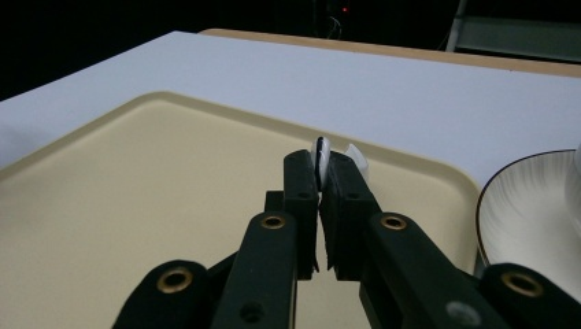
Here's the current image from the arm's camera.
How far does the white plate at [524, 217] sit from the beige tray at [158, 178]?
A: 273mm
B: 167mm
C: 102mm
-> A: 273mm
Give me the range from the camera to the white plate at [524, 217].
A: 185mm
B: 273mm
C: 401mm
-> A: 185mm
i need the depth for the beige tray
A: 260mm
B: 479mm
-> A: 260mm
